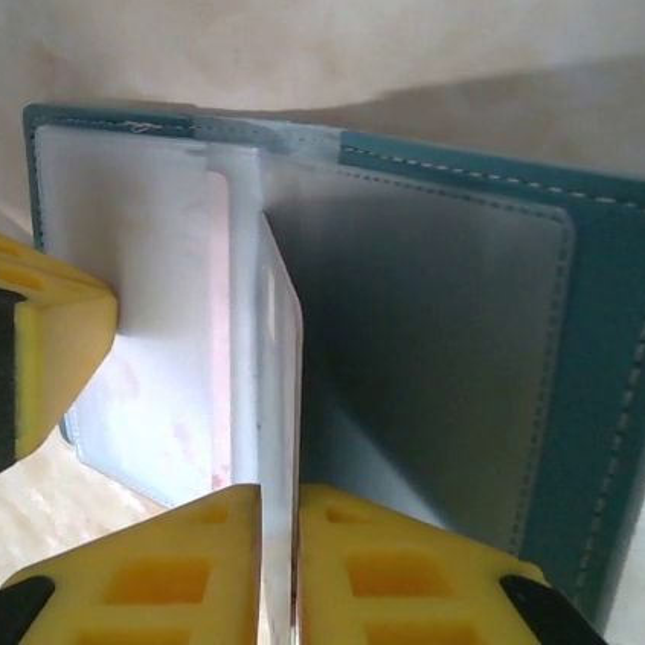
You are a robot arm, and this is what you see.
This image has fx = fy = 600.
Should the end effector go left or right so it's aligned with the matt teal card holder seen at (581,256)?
Right
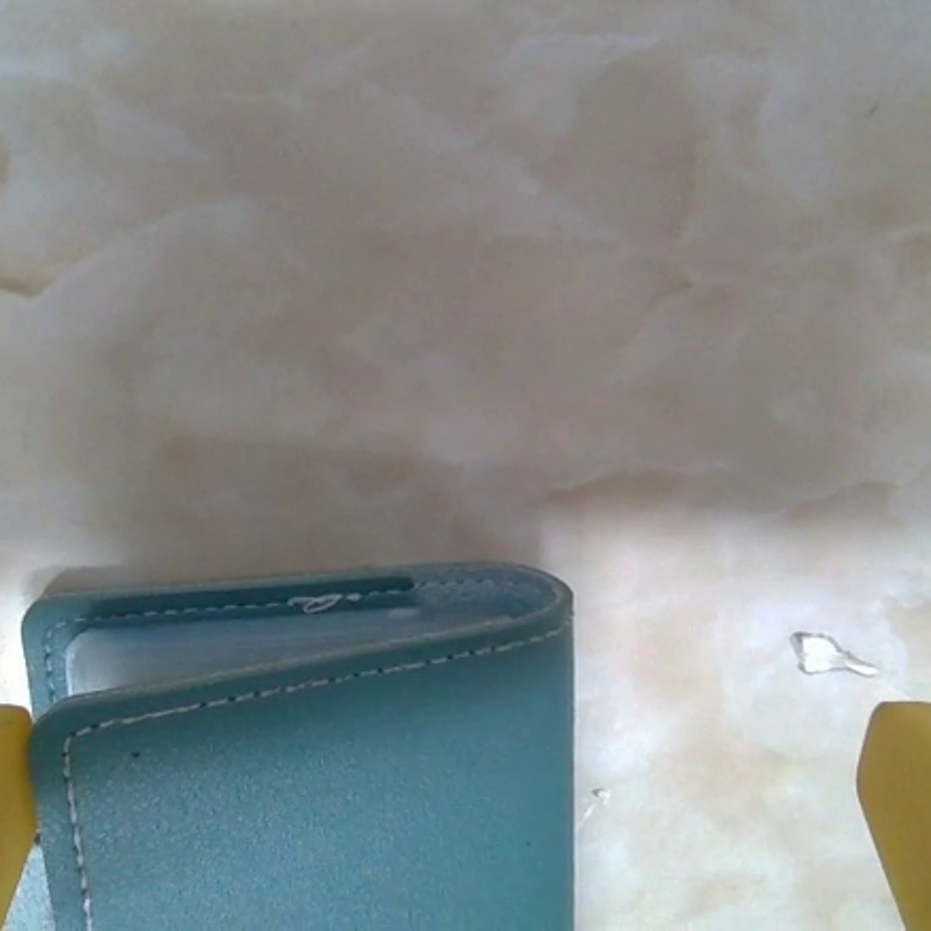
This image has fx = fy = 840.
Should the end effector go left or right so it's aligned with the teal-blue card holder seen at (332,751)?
Left
